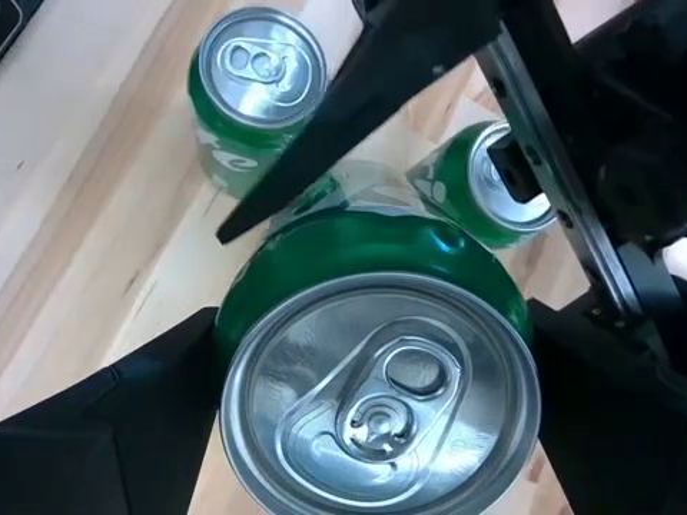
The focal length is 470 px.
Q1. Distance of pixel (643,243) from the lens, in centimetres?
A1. It's 12 centimetres away.

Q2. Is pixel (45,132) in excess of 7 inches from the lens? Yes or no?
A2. Yes

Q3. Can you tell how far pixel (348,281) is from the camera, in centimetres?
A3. Pixel (348,281) sits about 8 centimetres away.

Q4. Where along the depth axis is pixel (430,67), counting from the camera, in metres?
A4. Depth: 0.09 metres.

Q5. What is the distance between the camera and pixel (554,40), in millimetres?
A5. Roughly 101 millimetres from the viewpoint.

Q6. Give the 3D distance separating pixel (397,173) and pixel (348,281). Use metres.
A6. They're about 0.27 metres apart.

